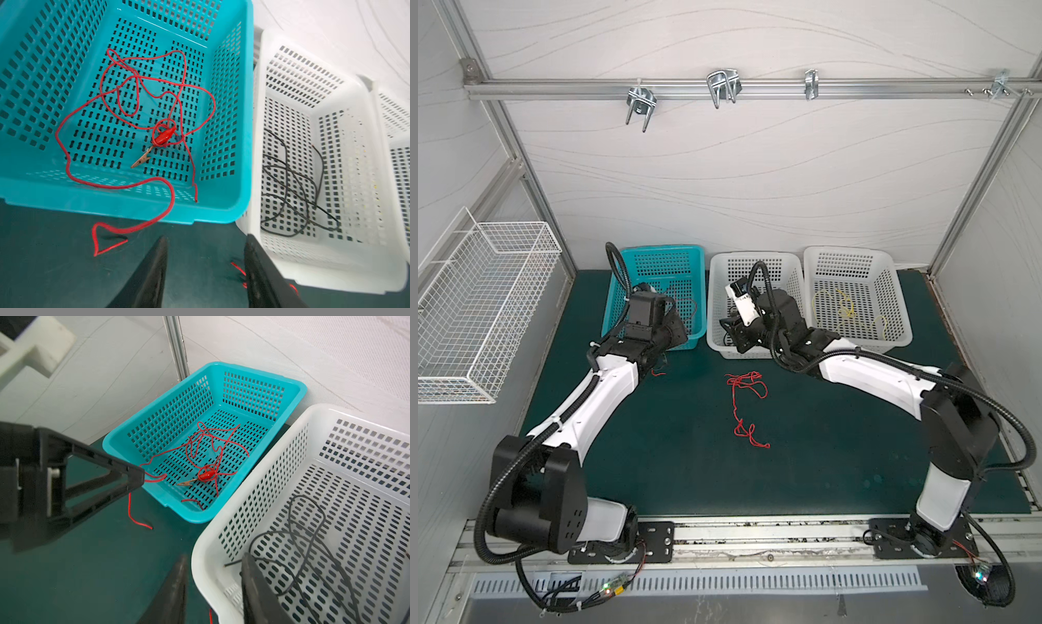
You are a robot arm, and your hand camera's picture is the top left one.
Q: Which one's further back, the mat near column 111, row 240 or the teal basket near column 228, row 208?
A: the mat
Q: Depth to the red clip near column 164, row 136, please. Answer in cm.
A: 26.4 cm
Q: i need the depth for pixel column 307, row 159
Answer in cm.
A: 37.6 cm
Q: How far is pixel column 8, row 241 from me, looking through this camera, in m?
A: 0.190 m
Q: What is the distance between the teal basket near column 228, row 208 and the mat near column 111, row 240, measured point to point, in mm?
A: 158 mm
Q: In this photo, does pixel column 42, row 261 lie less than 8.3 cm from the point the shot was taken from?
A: no
